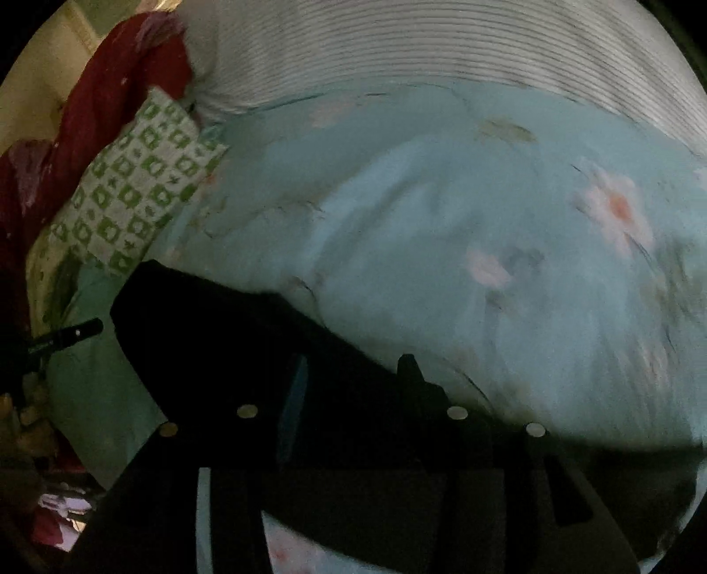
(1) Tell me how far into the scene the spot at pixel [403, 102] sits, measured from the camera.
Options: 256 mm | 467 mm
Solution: 256 mm
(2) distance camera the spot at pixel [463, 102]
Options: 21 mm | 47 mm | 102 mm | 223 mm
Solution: 223 mm
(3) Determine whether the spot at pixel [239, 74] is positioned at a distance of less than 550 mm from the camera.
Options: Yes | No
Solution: Yes
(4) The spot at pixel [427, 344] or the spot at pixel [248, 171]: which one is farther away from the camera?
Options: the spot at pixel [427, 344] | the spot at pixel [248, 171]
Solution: the spot at pixel [248, 171]
